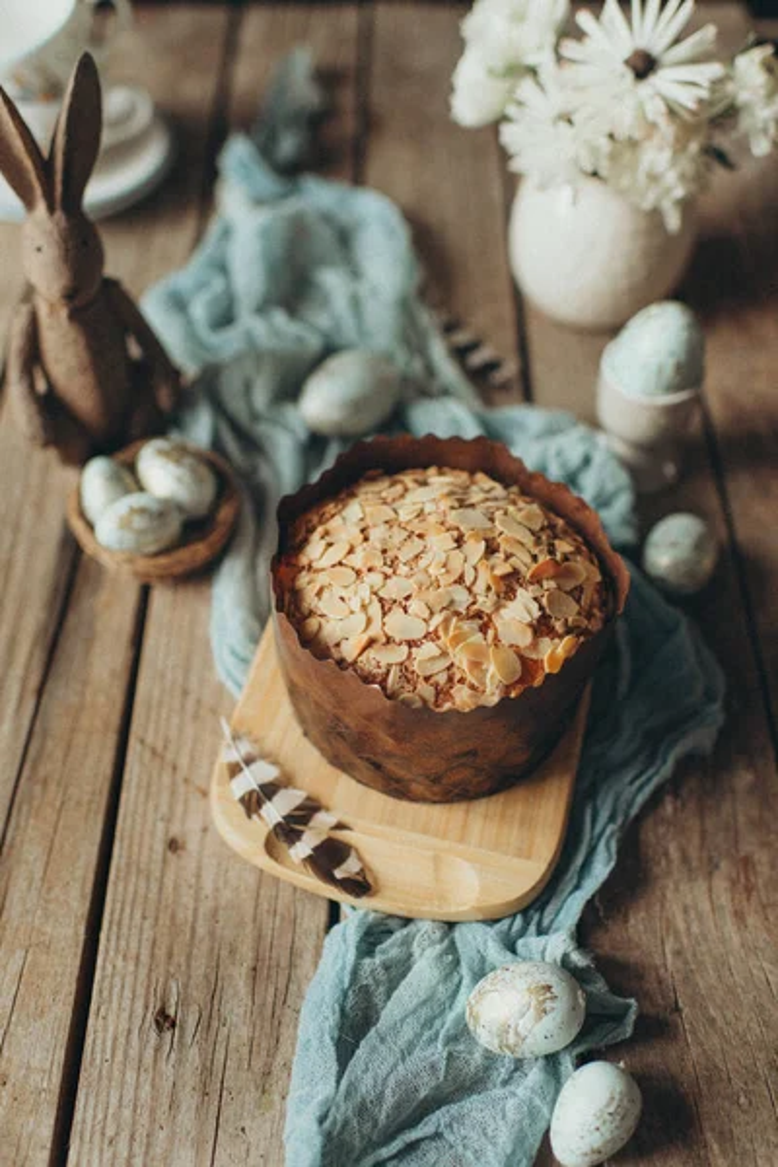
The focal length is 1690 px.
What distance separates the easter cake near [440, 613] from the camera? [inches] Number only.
25.9
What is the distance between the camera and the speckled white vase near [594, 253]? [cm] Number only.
81.4
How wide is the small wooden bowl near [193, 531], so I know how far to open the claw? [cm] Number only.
7.3
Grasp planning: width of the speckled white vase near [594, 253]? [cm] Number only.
8.7
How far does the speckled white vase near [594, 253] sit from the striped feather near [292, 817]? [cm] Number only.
31.6
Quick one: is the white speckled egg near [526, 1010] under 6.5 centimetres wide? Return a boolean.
True
